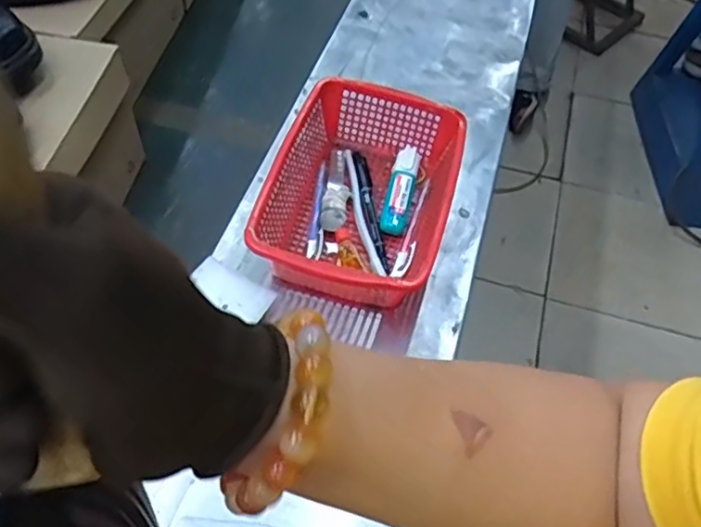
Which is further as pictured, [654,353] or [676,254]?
[676,254]

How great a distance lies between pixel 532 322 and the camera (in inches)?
56.88

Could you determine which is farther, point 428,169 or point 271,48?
point 271,48

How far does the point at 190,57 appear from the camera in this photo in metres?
0.759

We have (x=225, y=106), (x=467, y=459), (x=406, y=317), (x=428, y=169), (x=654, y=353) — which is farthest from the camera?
(x=654, y=353)

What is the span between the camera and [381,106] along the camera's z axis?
2.023 ft

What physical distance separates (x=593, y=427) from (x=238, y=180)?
1.510ft

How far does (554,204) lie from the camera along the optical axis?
5.539 ft

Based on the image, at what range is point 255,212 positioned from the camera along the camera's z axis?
1.684ft

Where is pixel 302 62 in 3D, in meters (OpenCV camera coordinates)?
(-0.056, -0.234, 0.739)

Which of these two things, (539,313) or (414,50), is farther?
(539,313)

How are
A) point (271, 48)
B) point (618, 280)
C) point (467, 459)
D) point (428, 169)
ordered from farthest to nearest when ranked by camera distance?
point (618, 280)
point (271, 48)
point (428, 169)
point (467, 459)

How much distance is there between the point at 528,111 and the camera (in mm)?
1762

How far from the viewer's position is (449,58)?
2.551 feet

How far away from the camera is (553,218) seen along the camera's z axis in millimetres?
1660

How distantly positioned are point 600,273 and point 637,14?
1.123m

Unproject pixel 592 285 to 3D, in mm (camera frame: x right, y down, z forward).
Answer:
(595, 53, 1553)

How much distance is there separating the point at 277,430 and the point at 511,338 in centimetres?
126.1

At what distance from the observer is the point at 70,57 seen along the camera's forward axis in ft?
1.746

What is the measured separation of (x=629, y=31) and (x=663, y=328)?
1220 millimetres

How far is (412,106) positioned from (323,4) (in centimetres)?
32.5

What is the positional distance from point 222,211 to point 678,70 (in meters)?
1.660

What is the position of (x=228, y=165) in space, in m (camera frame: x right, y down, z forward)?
(-0.126, -0.101, 0.651)
